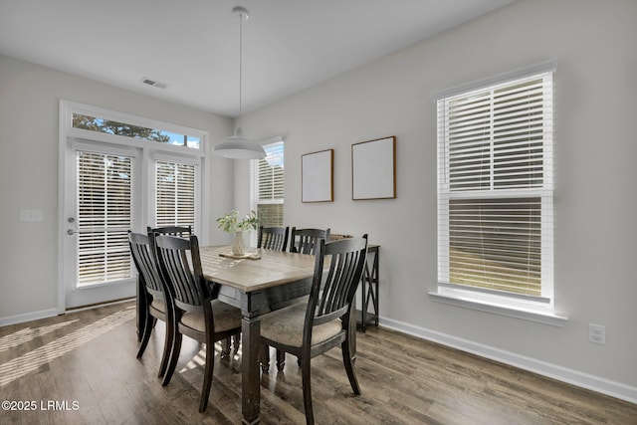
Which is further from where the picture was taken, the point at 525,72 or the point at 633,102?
the point at 525,72

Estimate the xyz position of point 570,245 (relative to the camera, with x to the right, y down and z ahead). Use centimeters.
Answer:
(172, 22, 205)

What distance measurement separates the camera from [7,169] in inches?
120

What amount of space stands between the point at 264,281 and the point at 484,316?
72.3 inches

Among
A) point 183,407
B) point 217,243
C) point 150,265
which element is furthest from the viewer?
point 217,243

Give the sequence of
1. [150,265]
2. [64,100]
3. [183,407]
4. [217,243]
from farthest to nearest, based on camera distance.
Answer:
[217,243] > [64,100] > [150,265] > [183,407]

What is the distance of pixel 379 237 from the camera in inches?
121

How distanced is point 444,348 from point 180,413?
6.64ft

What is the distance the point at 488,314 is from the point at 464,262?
431mm

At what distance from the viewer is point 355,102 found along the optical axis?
3.31 metres

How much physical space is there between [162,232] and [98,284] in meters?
1.46

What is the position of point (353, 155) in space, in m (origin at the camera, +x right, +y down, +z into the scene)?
(0.38, -0.62, 3.28)

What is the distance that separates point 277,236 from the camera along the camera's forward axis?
124 inches

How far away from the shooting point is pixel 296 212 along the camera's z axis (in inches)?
158

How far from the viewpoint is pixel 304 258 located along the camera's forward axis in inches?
96.2

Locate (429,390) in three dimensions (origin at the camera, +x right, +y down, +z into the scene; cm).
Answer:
(72, 115, 195)

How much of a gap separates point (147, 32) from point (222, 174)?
2.47m

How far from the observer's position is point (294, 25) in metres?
2.54

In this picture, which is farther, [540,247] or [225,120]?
[225,120]

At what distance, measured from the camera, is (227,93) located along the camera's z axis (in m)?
3.99

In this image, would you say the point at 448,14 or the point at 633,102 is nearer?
the point at 633,102

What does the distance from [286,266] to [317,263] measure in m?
0.60

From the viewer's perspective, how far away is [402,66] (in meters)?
2.92
